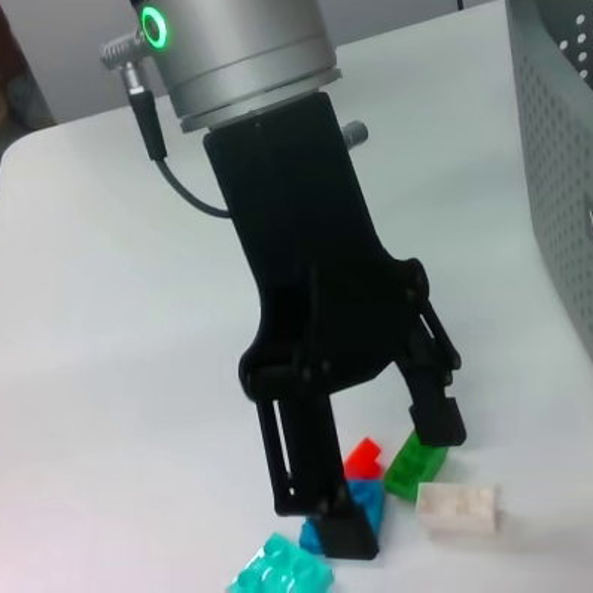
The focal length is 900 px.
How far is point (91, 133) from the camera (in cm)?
70.4
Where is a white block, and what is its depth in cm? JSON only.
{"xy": [456, 508], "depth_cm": 36.6}
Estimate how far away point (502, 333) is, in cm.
44.8
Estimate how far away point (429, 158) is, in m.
0.581
